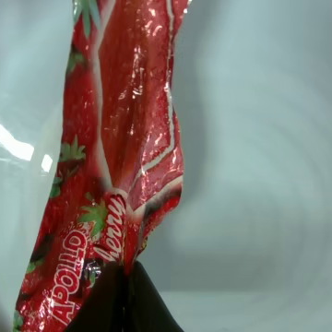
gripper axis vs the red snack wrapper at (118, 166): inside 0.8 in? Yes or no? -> No
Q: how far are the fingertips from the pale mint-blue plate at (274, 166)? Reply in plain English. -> 2 in from the fingertips.
